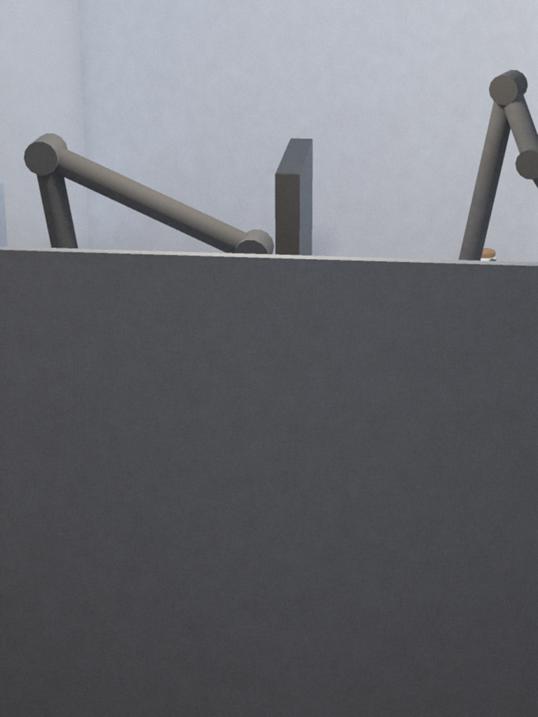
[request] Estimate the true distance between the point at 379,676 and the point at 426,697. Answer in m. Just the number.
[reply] 0.10
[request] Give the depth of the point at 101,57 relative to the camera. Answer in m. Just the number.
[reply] 7.06
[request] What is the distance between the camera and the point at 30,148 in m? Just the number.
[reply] 3.23
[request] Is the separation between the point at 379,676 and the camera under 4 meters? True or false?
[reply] true
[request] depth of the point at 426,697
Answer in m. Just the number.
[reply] 3.00
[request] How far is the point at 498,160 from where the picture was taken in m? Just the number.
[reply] 3.32
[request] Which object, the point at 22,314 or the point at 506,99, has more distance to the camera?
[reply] point at 506,99
